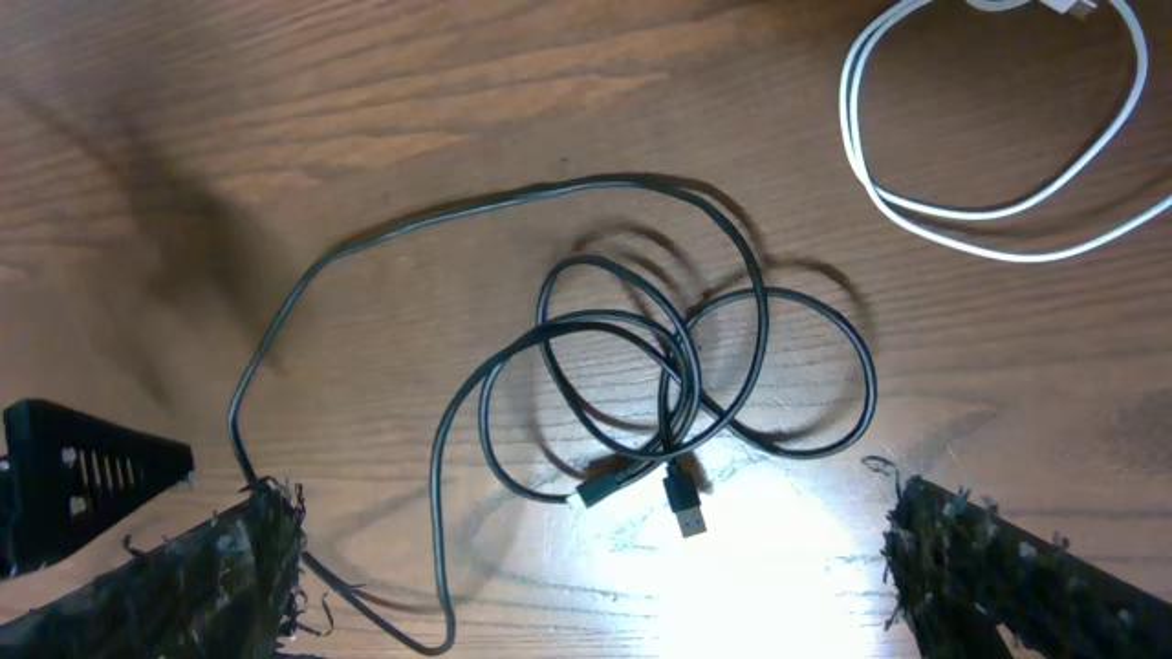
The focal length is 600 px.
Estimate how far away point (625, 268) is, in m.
0.297
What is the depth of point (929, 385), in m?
0.267
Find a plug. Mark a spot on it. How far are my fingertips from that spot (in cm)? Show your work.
Where the fingertips would meet: pixel (579, 544), depth ≈ 9.5 cm
Plug: pixel (678, 484), depth ≈ 29.9 cm
Forward = object depth - fingertip depth = 29.9 - 9.5 = 20.4 cm
Right of the fingertips ≈ 5.0 cm
Down from the fingertips ≈ 4.4 cm
Distance = √(forward² + right² + down²) = √(20.4² + 5.0² + 4.4²) = 21.5 cm
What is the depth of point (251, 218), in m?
0.352
